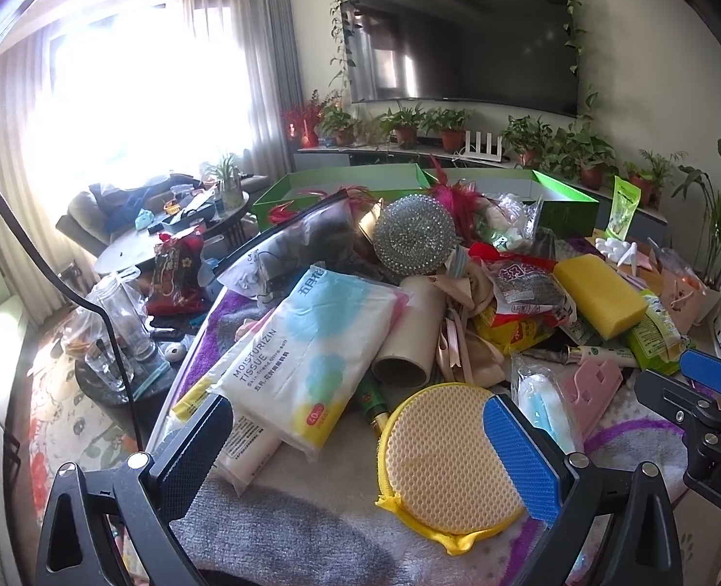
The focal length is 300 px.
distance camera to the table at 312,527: 13.9 centimeters
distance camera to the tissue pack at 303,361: 20.1 centimeters
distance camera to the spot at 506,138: 129.5 centimeters
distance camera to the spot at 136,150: 170.9 centimeters
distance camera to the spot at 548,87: 108.4 centimeters
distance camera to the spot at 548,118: 121.6 centimeters
